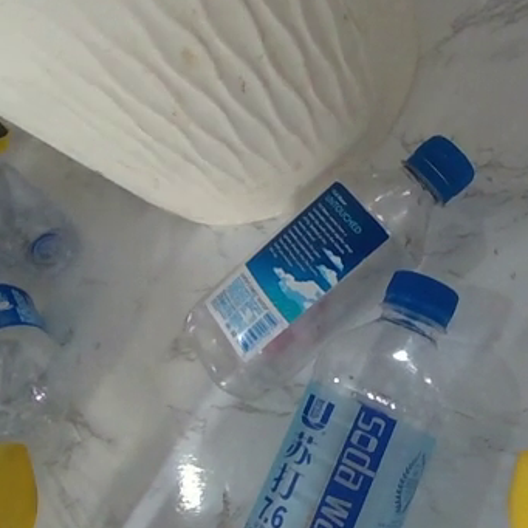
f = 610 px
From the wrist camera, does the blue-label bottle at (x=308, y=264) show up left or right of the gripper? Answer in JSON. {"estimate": "right"}
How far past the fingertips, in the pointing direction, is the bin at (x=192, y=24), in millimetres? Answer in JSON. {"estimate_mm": 156}
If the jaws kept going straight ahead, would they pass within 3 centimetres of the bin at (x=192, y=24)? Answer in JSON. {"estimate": false}
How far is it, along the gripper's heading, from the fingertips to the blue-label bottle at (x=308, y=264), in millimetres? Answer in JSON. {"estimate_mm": 186}
